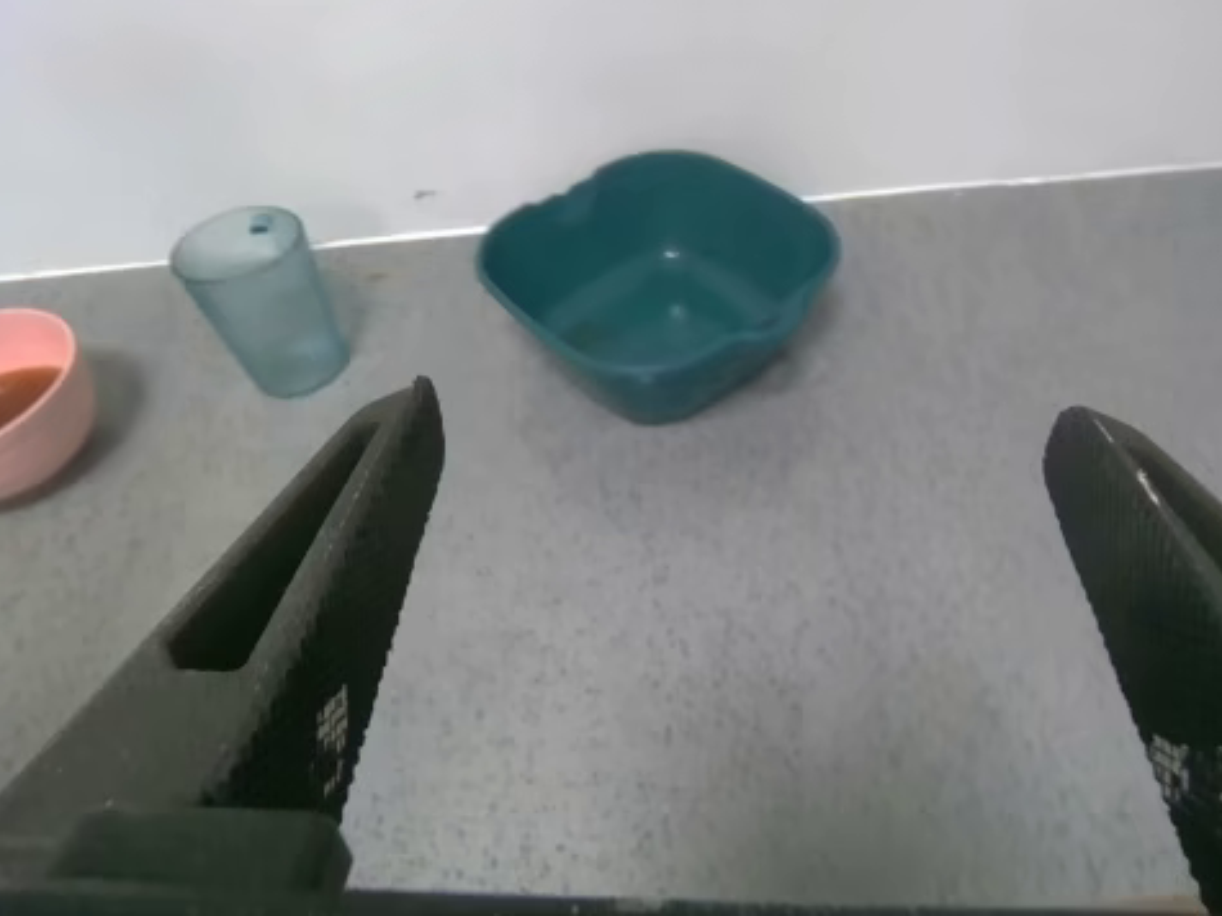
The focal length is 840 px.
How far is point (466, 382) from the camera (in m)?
0.599
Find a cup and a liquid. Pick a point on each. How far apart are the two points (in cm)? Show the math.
Cup: at (243, 238), depth ≈ 57.4 cm
Liquid: at (1, 397), depth ≈ 57.3 cm
Gap in the image plane ≈ 20.2 cm
Depth gap = 57.4 − 57.3 = 0.1 cm
Total distance = √(gap in the image plane² + depth gap²) = √(20.2² + 0.1²) = 20.2 cm
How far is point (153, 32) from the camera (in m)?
0.588
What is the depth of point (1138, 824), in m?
0.376
